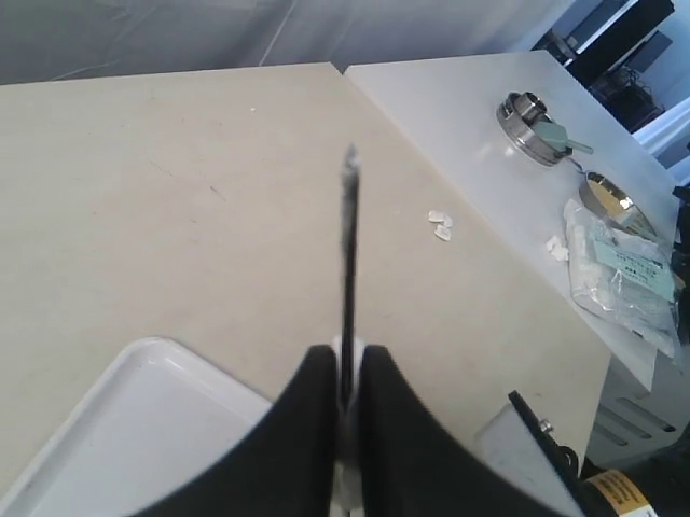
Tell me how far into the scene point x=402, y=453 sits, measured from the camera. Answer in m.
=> 0.073 m
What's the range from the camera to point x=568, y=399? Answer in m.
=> 0.740 m
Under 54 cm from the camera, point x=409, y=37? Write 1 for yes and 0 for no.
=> 0
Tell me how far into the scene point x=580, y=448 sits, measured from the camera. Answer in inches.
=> 26.9 in
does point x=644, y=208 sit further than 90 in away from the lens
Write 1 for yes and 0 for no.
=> 0
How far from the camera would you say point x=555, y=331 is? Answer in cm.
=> 84.0 cm
